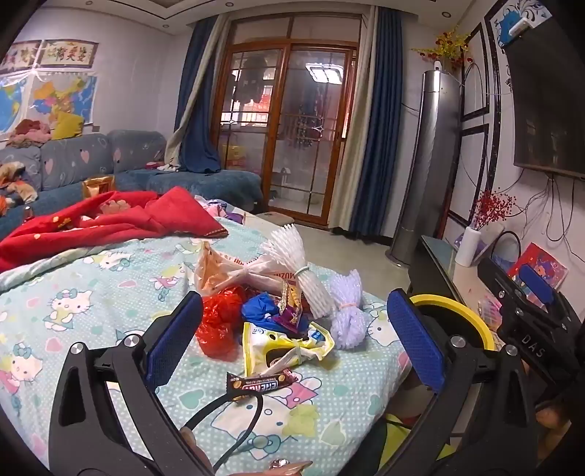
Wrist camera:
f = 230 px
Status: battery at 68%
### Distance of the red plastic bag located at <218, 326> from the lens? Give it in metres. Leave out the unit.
0.24

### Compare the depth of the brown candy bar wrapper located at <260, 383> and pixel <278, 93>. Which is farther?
pixel <278, 93>

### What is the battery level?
68%

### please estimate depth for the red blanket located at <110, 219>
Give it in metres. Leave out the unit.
0.43

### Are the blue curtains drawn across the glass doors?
No, they are pulled open to the sides.

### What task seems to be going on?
The gripper seems to be clearing bags and wrappers off the table, perhaps into the bin beside it.

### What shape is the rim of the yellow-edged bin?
Round

